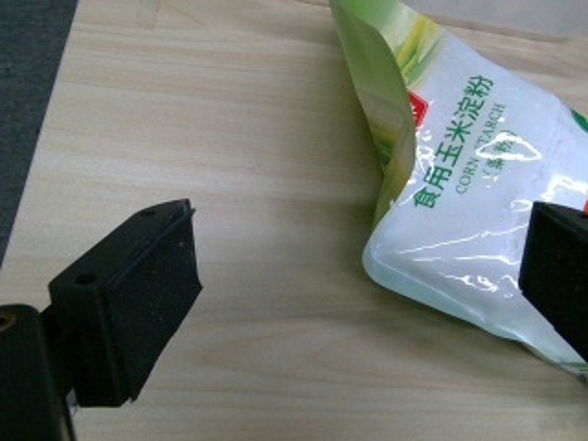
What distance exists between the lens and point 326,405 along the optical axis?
0.15m

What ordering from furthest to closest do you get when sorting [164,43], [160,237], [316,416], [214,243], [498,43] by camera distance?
[498,43]
[164,43]
[214,243]
[316,416]
[160,237]

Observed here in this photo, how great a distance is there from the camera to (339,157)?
0.19 m

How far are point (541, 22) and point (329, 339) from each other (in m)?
0.24

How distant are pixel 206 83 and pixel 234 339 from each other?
122mm

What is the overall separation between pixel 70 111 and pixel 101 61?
31mm

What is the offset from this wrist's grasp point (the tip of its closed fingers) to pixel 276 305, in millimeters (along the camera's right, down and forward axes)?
(-27, 28, 49)

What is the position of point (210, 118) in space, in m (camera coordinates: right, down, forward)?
(-0.039, -0.048, 0.190)

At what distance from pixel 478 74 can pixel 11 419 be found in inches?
7.86

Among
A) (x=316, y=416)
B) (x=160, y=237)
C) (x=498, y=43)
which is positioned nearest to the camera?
(x=160, y=237)

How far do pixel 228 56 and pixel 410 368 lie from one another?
17.2 centimetres

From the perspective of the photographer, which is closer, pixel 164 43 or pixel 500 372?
pixel 500 372

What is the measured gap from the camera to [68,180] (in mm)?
168

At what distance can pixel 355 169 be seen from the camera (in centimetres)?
19.2

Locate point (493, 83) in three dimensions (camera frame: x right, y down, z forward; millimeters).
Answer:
(92, -63, 176)

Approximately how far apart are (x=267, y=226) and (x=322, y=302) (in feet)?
0.13

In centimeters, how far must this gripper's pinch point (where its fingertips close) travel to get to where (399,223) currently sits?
5.2

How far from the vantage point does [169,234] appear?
8.7 cm

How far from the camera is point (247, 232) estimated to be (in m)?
0.17

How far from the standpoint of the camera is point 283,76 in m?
0.21

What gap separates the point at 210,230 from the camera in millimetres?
169

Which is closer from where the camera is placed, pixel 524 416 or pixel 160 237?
pixel 160 237

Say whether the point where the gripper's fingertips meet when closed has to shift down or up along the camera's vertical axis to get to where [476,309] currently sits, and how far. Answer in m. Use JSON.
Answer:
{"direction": "down", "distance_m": 0.029}

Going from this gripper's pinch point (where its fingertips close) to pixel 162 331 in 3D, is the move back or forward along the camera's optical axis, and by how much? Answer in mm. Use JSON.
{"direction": "back", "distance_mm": 27}

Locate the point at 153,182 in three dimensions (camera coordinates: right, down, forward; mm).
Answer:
(-59, -16, 174)

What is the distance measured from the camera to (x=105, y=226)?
0.535 feet

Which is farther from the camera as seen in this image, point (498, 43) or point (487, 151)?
point (498, 43)
